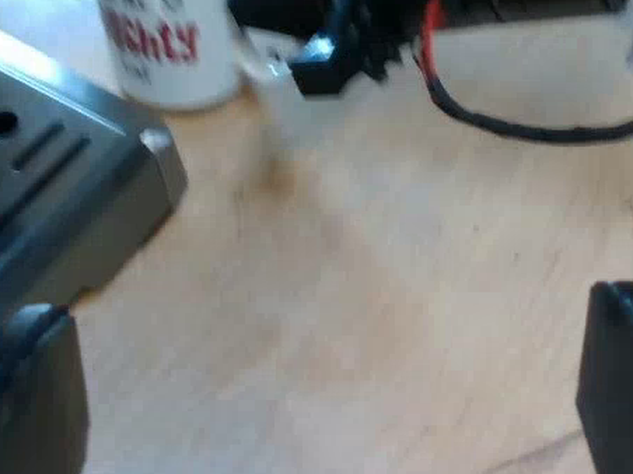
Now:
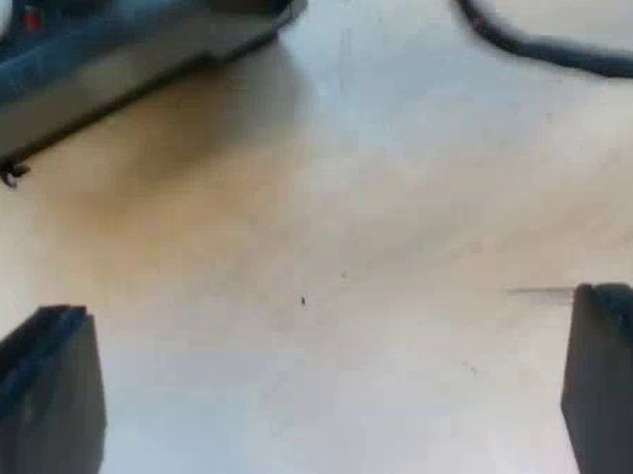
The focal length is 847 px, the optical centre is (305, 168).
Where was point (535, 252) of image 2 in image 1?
[497, 408]
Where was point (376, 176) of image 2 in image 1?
[306, 368]
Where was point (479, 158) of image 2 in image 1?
[413, 307]
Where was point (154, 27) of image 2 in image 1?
[14, 295]
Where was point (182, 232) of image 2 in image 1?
out of view
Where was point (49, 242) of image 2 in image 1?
out of view
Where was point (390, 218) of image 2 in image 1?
[332, 419]
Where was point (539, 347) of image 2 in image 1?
out of view
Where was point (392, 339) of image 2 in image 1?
out of view
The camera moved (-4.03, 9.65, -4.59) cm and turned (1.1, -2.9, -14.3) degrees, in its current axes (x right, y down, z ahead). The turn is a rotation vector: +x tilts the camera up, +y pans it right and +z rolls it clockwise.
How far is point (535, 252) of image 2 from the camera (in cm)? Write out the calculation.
Same point in image 1: (497, 408)
Lens distortion: small
Without the rotation = (497, 408) rotated by (-1.1, 2.9, 14.3) degrees = (475, 474)
Disparity in y = 474 − 252 = 222 px
Pixels from centre = 474 − 168 = 306 px
Depth = (focal length × move down − pixels from centre × move ahead) ÷ disparity = (847 × 9.65 − 306 × (-4.59)) ÷ 222 = (8173.55 − (-1404.54)) ÷ 222 = 9578.09 ÷ 222 = 43.1 cm
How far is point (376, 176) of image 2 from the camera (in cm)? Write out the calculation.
Same point in image 1: (306, 368)
Lens distortion: small
Without the rotation = (306, 368) rotated by (-1.1, 2.9, 14.3) degrees = (297, 384)
Disparity in y = 384 − 176 = 208 px
Pixels from centre = 384 − 168 = 216 px
Depth = (focal length × move down − pixels from centre × move ahead) ÷ disparity = (847 × 9.65 − 216 × (-4.59)) ÷ 208 = (8173.55 − (-991.44)) ÷ 208 = 9164.99 ÷ 208 = 44.1 cm
